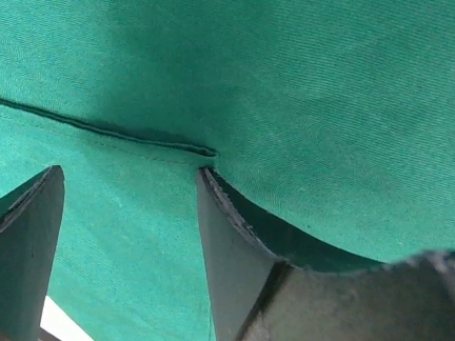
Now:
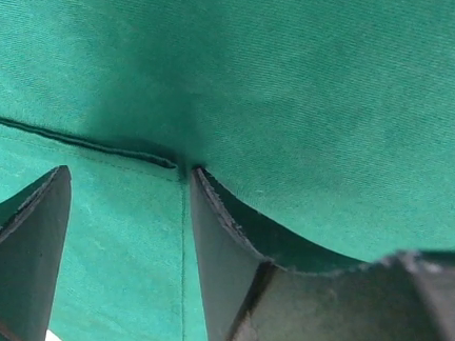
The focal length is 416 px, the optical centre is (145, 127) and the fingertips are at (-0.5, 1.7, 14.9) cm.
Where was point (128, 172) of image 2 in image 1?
[162, 164]
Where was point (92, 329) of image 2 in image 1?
[116, 323]
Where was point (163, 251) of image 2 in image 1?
[194, 247]
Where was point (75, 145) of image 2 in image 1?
[108, 137]
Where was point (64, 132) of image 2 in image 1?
[97, 123]
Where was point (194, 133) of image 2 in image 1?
[234, 127]
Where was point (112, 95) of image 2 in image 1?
[148, 86]
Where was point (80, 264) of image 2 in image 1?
[107, 258]
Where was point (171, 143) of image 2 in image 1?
[209, 137]
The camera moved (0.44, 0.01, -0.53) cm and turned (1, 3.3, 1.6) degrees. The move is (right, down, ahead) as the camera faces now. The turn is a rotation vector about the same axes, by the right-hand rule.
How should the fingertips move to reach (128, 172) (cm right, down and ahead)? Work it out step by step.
Match in image 1: (162, 164)
Lens distortion: small
Corrected for the turn = (162, 164) rotated by (-1, -3.3, -1.6) degrees = (139, 171)
Shift in x = 139 - 128 = 11 px
Pixels from centre = 139 - 145 = -6 px
Depth = (focal length * move right - pixels from centre * move ahead) / shift = (416 * 0.44 - (-6) * (-0.53)) / 11 = (183.04 - 3.18) / 11 = 179.86 / 11 = 16.4 cm
Right of the camera = (x - centre x) * depth / focal length = (128 - 145) * 16.4 / 416 = -0.7 cm
Down from the camera = (y - centre y) * depth / focal length = (172 - 127) * 16.4 / 416 = 1.8 cm
From the fingertips = (right, down, depth) - fingertips = (-0.7, 1.8, 16.4) - (-0.5, 1.7, 14.9) = (-0.2, 0.1, 1.5) cm
Between the fingers? maybe
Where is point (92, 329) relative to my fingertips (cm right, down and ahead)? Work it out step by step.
Match in image 1: (116, 323)
Lens distortion: small
Corrected for the turn = (116, 323) rotated by (-1, -3.3, -1.6) degrees = (97, 334)
Shift in x = 97 - 92 = 5 px, too small to triangulate
Estimated depth: about 29.4 cm
Right of the camera = (x - centre x) * depth / focal length = (92 - 145) * 29.4 / 416 = -3.7 cm
Down from the camera = (y - centre y) * depth / focal length = (329 - 127) * 29.4 / 416 = 14.3 cm
From the fingertips = (right, down, depth) - fingertips = (-3.7, 14.3, 29.4) - (-0.5, 1.7, 14.9) = (-3.2, 12.6, 14.5) cm
Between the fingers? no
